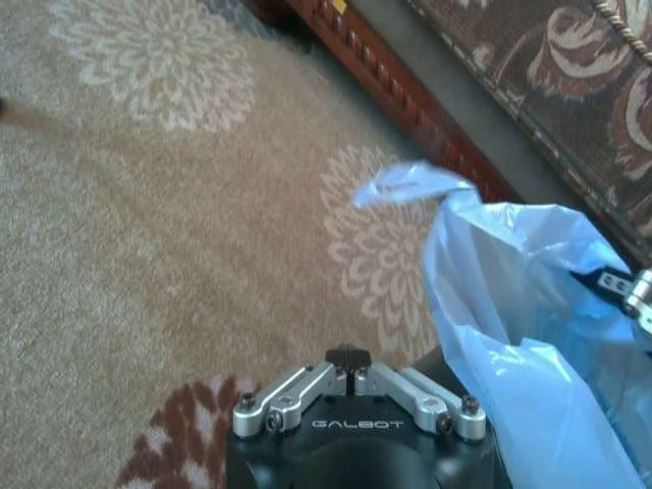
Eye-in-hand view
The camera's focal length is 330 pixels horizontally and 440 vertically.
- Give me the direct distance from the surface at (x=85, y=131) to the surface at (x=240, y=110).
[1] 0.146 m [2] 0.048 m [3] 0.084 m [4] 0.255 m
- 4
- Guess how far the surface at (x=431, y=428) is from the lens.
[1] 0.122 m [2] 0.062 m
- 1
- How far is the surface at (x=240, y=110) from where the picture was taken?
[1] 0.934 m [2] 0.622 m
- 2
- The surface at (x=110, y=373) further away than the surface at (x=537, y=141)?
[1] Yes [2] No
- 2
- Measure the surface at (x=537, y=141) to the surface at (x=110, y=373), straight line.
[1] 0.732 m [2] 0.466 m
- 1
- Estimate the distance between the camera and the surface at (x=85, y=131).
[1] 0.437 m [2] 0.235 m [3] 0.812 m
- 1
